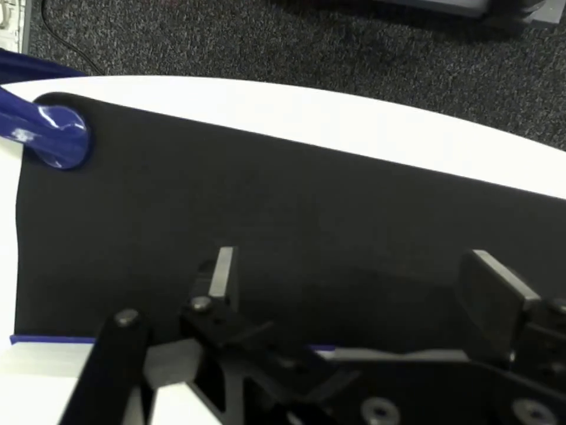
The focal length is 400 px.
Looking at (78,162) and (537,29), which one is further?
(537,29)

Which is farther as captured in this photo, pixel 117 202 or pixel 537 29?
pixel 537 29

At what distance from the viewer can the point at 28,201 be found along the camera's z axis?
0.205 m

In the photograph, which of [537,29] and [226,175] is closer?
[226,175]

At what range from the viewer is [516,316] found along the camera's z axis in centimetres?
12.3

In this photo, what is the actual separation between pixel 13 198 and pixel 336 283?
0.567ft

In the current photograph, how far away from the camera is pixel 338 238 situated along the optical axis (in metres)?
0.196

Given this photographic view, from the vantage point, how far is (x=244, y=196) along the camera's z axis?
196 mm

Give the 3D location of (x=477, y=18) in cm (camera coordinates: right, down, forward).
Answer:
(37.2, -37.1, 78.7)

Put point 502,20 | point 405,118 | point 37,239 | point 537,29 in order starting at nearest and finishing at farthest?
point 405,118 → point 37,239 → point 502,20 → point 537,29

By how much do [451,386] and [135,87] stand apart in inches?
6.97

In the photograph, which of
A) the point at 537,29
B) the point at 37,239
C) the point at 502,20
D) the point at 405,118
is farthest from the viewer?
the point at 537,29

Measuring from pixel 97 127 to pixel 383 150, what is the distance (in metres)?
0.137

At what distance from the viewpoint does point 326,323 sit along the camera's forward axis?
0.675ft

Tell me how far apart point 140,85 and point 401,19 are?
794 millimetres

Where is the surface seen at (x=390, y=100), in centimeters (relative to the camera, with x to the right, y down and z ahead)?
(23.0, -23.9, 87.3)

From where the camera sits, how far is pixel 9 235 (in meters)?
0.211

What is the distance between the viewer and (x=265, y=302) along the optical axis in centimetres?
20.6

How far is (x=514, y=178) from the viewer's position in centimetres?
18.5

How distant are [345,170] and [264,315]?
8.4 centimetres

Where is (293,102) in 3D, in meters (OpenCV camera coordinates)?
(0.005, -0.051, 0.186)

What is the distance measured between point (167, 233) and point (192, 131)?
0.053m

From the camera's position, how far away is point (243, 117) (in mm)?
189
